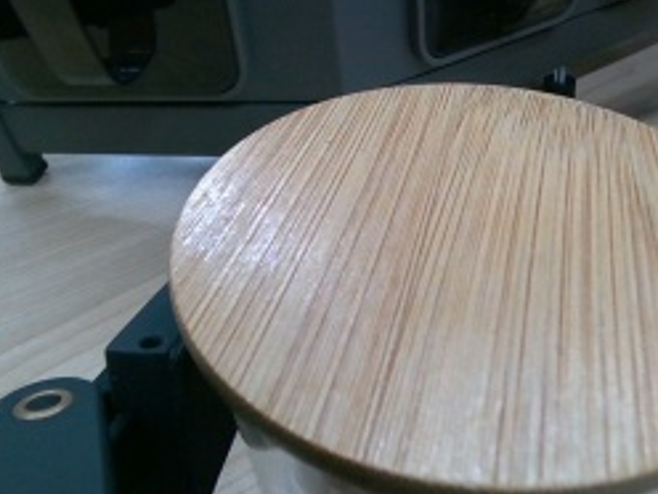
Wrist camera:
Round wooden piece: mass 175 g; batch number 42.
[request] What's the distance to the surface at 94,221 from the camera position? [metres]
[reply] 0.195 meters.
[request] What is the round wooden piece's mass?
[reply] Its mass is 175 g.
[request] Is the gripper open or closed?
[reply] It's hard to tell, as only part of what may be the gripper is in view at the lower left.
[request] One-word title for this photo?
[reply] Lid
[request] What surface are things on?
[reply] They are on a pale surface that looks like light wood.
